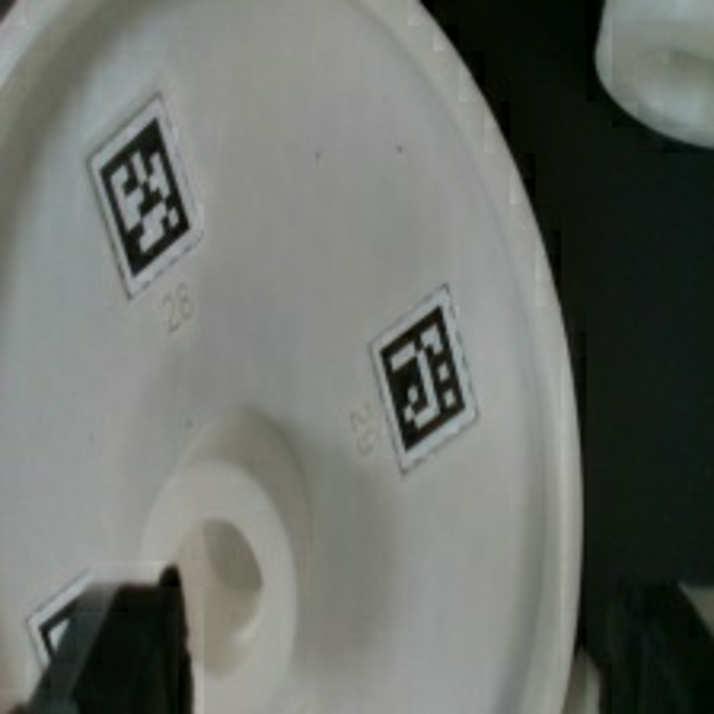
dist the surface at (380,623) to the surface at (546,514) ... 5.6 cm.
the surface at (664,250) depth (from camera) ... 15.3 cm.
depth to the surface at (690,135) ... 14.4 cm.
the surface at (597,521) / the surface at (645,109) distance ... 7.2 cm.
